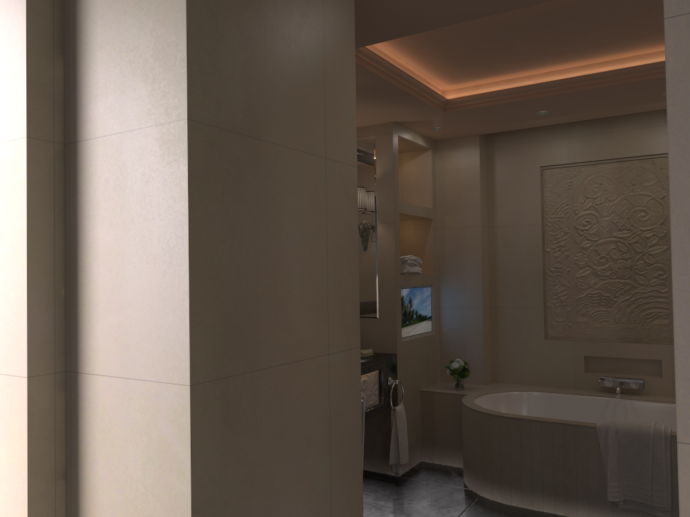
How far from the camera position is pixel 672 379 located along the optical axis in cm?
410

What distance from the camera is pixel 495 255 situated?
476 cm

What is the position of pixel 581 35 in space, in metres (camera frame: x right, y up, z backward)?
(1.23, 1.17, -3.12)

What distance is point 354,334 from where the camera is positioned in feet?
6.76

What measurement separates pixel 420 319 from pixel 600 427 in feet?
5.19

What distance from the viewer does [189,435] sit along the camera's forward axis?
1407mm

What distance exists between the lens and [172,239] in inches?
56.9

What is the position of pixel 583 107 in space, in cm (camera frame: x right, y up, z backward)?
(158, 100, -395)

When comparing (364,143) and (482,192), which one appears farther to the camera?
(482,192)

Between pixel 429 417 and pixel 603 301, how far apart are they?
1.53m

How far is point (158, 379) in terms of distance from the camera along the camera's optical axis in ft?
4.80

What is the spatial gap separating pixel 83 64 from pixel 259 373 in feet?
3.20

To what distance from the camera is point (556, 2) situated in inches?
107

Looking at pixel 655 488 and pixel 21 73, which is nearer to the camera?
pixel 21 73

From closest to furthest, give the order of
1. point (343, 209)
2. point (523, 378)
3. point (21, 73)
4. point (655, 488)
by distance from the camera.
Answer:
point (21, 73) < point (343, 209) < point (655, 488) < point (523, 378)

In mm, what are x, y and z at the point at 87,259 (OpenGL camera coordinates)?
(-697, -3, -1616)

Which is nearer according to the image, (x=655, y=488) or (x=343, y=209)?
(x=343, y=209)

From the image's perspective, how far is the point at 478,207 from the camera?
4.68m

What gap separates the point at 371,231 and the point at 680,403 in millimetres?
3463

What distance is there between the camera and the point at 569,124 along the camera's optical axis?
176 inches

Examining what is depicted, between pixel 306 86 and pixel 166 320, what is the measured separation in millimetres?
853

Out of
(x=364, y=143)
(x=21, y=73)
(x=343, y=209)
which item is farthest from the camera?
(x=364, y=143)

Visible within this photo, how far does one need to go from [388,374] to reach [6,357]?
9.12ft
